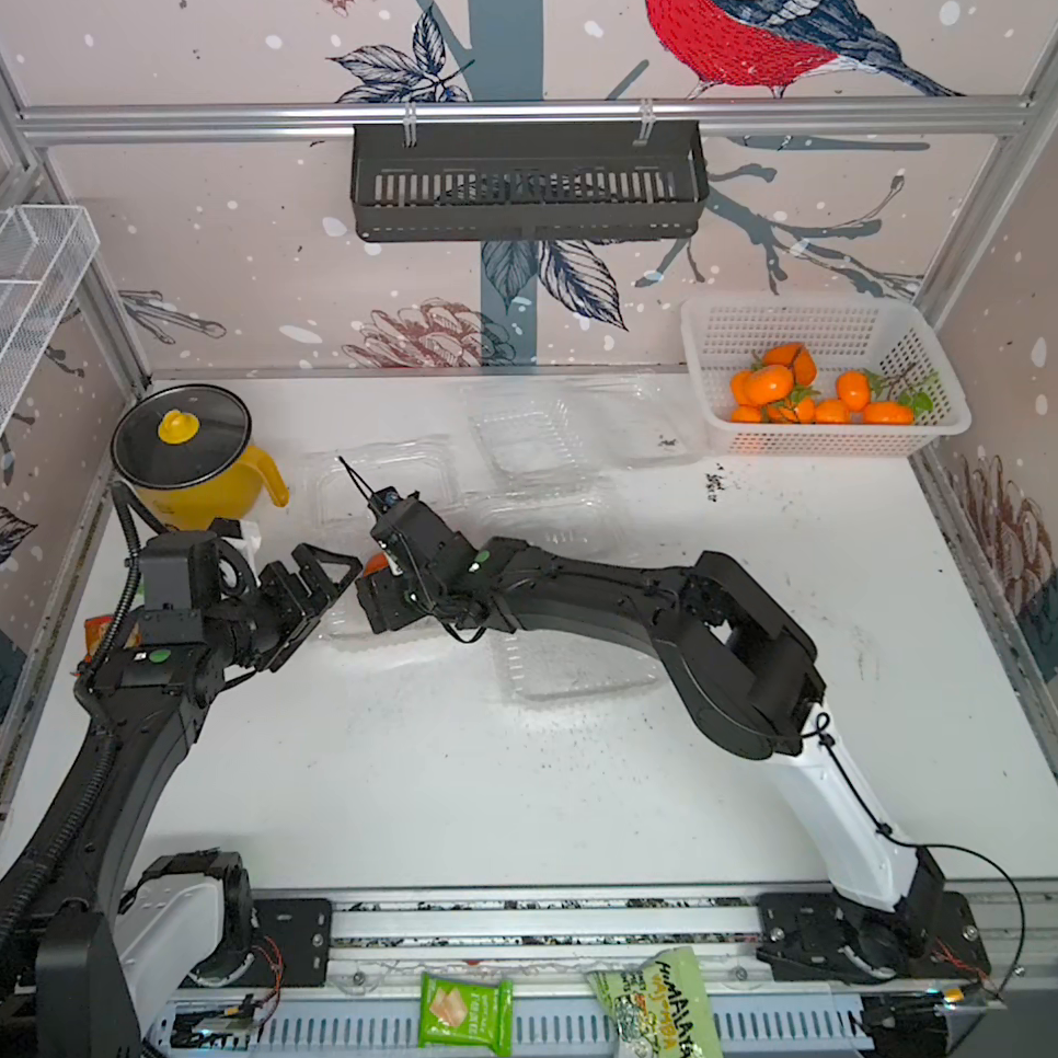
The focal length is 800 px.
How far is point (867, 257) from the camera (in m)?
1.126
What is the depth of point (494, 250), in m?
1.124
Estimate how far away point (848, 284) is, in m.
1.169
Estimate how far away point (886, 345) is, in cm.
120.2
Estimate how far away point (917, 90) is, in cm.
94.9
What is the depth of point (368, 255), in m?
1.132
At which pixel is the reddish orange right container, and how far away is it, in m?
(797, 357), 1.143 m
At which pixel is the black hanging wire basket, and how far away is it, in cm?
(628, 179), 95.6 cm
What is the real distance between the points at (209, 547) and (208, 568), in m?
0.018
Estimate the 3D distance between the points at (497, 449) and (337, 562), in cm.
39.3
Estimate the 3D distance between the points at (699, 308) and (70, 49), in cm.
87.1
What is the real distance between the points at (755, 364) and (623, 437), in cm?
22.3
